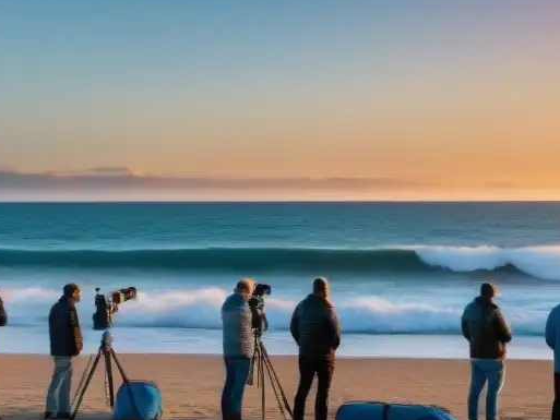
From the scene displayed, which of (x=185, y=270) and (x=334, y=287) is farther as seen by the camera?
(x=185, y=270)

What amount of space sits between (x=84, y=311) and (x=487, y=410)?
716 inches

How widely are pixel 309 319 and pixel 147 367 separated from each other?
5.70 metres

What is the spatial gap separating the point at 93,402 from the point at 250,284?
9.12 feet

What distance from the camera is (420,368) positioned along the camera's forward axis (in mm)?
12062

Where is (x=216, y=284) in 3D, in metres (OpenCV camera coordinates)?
(-2.27, 2.72, 30.50)

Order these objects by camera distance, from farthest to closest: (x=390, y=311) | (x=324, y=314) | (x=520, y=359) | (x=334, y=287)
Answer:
(x=334, y=287)
(x=390, y=311)
(x=520, y=359)
(x=324, y=314)

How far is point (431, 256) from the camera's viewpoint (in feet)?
133

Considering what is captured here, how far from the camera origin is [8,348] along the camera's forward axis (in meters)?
15.2

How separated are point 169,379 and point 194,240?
44.6 metres

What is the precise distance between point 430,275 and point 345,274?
14.2ft

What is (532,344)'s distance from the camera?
14716mm

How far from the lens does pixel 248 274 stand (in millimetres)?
34269

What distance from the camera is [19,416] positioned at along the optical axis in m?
8.77

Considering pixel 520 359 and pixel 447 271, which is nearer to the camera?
pixel 520 359

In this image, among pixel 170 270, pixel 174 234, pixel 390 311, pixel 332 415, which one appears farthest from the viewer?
pixel 174 234

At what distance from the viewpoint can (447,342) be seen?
1552cm

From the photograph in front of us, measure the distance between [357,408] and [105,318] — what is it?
264 centimetres

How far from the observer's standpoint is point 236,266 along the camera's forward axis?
36.6m

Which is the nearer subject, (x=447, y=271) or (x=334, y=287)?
(x=334, y=287)

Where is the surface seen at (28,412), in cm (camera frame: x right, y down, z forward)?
(-262, 213, 895)

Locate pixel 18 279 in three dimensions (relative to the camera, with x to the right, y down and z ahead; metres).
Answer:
(-10.08, 2.72, 33.15)

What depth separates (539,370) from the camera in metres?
11.6
